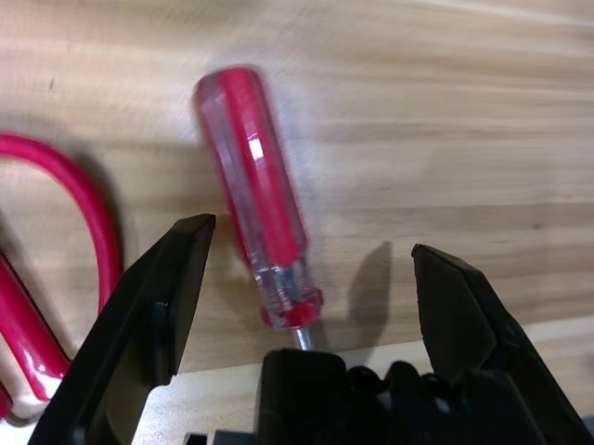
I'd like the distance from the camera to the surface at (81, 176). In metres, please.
0.109 metres

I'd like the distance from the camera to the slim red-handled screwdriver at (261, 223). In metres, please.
0.111 metres

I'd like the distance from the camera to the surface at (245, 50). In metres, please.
0.120 metres

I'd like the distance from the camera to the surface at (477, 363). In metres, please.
0.081 metres

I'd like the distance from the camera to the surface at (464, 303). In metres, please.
0.088 metres

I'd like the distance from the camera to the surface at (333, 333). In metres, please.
0.138 metres

